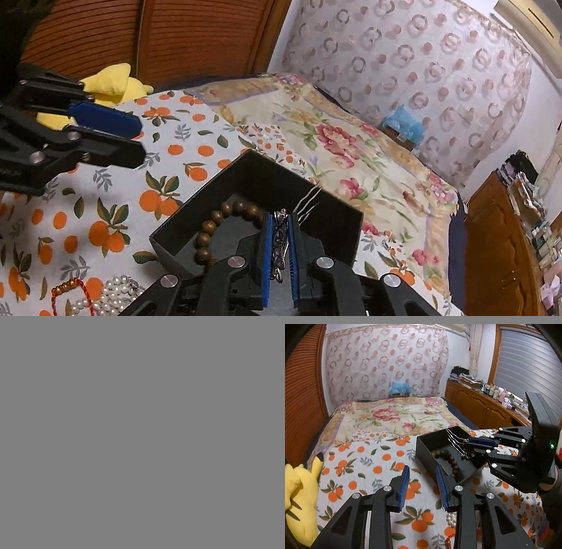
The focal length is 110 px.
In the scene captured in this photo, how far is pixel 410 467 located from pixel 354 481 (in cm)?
13.2

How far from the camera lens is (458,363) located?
5.613 feet

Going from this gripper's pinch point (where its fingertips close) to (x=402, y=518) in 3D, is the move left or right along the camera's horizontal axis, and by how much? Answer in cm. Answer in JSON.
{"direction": "left", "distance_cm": 3.7}

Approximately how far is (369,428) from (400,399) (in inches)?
25.89

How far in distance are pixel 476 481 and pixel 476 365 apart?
2.20 meters

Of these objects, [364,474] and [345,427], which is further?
[345,427]

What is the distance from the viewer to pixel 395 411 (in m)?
1.03

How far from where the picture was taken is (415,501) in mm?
173

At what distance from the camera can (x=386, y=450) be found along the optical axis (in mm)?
256

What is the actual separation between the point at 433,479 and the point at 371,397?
6.522 feet

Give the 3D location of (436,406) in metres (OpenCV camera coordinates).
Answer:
(0.152, -0.439, 1.244)

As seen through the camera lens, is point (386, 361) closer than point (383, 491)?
No

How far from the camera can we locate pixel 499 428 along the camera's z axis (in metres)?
0.16

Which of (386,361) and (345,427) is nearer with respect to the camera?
(345,427)

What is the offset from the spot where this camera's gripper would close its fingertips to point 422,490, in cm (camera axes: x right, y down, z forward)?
(-0.2, 6.0, 6.1)

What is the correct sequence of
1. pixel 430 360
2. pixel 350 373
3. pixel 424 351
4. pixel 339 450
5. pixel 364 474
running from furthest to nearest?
1. pixel 430 360
2. pixel 424 351
3. pixel 350 373
4. pixel 339 450
5. pixel 364 474

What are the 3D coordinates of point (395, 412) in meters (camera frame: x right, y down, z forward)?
(-0.278, -0.286, 0.998)

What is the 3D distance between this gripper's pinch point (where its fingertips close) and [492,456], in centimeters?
10.4

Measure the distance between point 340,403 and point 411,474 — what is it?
2.13 metres

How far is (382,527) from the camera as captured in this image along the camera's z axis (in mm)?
40

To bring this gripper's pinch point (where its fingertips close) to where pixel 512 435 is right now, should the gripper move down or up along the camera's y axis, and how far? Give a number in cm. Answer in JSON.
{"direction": "up", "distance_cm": 4.7}

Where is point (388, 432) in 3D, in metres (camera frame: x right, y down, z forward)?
(-0.253, -0.066, 0.738)

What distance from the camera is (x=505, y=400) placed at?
101.7 centimetres

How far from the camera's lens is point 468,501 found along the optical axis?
60mm

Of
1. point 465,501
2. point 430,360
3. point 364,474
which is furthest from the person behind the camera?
point 430,360

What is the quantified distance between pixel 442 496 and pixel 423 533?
4.72 inches

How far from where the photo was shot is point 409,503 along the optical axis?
16.8 cm
